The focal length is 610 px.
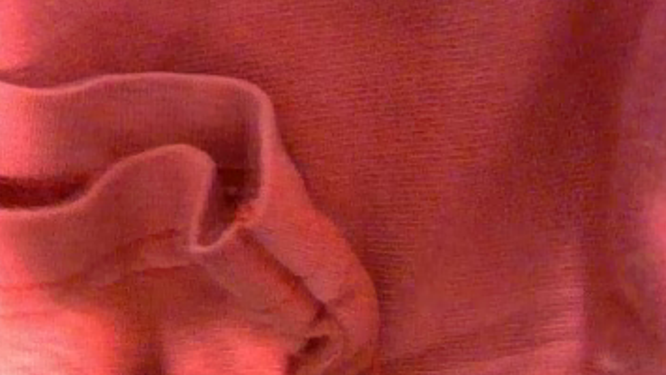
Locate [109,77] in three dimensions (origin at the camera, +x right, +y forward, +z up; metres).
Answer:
(-0.031, 0.082, 0.015)

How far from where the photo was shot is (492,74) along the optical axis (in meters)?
0.084

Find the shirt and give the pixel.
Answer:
(423, 107)

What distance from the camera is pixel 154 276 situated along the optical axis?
0.296 feet

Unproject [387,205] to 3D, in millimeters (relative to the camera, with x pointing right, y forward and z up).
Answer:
(7, 89, -3)

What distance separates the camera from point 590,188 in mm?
88

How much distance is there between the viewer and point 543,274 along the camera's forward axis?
9.0cm

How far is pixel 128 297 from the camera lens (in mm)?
90

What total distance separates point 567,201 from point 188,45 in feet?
0.184

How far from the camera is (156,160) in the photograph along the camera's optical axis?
3.29 inches

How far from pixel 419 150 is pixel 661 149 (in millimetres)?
30

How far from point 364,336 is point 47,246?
49mm

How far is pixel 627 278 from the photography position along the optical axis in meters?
0.089

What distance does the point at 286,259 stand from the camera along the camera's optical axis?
8.7cm

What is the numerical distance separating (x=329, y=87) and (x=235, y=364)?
44mm
